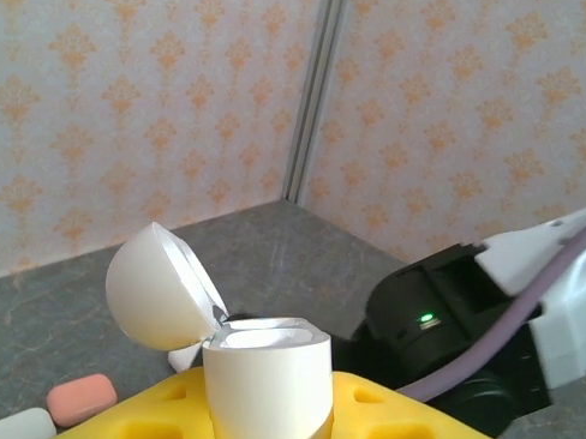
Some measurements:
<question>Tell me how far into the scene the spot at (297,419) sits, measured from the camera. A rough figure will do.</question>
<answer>Roughly 7 cm.</answer>
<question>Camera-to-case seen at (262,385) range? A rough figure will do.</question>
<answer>Roughly 7 cm.</answer>
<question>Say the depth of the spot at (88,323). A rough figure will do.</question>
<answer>Roughly 55 cm.</answer>
